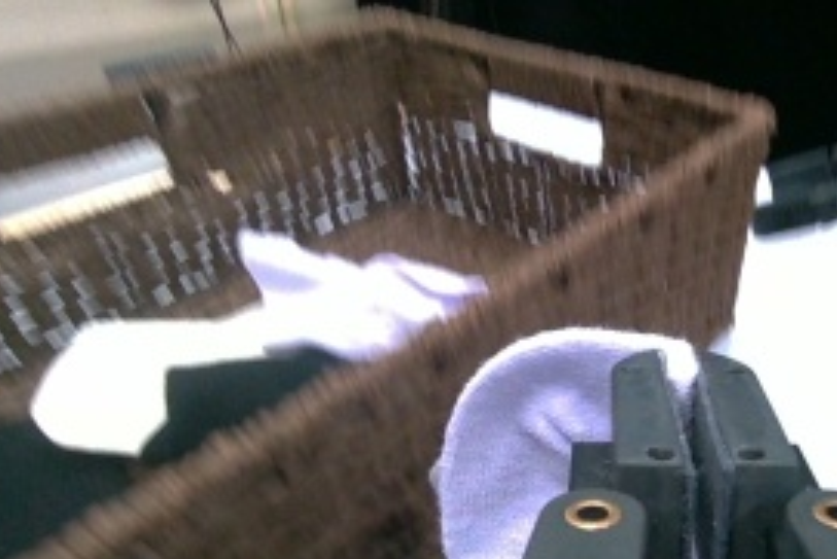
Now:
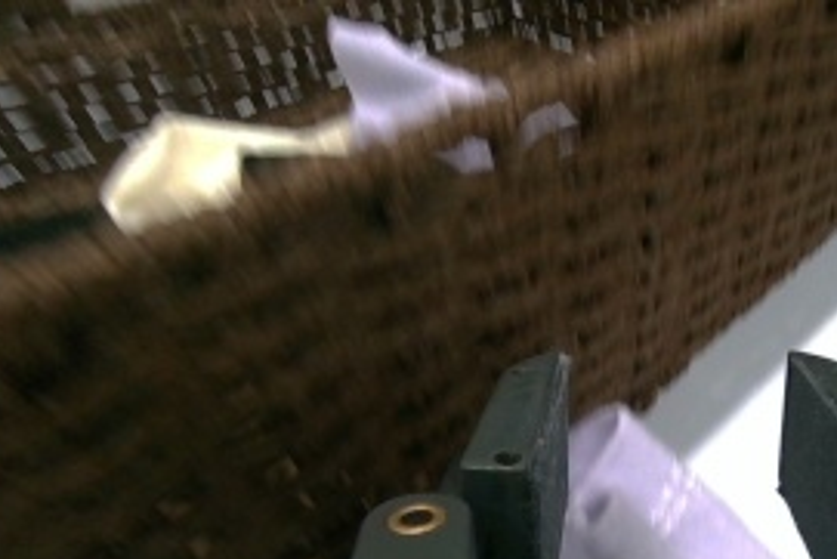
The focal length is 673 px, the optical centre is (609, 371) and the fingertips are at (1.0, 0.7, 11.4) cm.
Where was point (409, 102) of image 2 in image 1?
[313, 294]
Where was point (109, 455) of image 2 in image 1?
out of view
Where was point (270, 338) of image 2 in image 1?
out of view
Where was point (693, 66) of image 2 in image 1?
[527, 298]
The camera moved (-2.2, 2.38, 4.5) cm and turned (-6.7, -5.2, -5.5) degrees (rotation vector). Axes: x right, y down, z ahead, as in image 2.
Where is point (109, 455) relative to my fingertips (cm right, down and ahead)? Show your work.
Match in image 1: out of view, so can't triangulate
Depth ≈ 9.5 cm
Right of the camera = (x - centre x) · depth / focal length = (109 - 609) · 9.5 / 673 = -7.1 cm
Down from the camera = (y - centre y) · depth / focal length = (455 - 371) · 9.5 / 673 = 1.2 cm
From the fingertips = (right, down, depth) - fingertips = (-7.1, 1.2, 9.5) - (1.0, 0.7, 11.4) = (-8.1, 0.5, -1.9) cm
Would the fingertips close on that exact spot? no
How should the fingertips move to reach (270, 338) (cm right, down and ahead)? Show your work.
Match in image 1: out of view, so can't triangulate
Depth ≈ 10.5 cm
Right of the camera = (x - centre x) · depth / focal length = (270 - 609) · 10.5 / 673 = -5.3 cm
Down from the camera = (y - centre y) · depth / focal length = (338 - 371) · 10.5 / 673 = -0.5 cm
From the fingertips = (right, down, depth) - fingertips = (-5.3, -0.5, 10.5) - (1.0, 0.7, 11.4) = (-6.3, -1.2, -0.9) cm
Would the fingertips close on that exact spot? no
